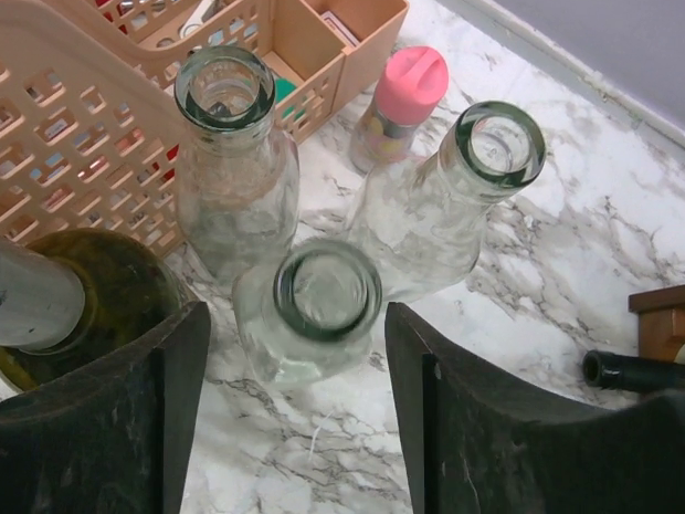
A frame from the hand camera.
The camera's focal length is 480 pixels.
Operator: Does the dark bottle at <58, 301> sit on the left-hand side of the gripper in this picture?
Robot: yes
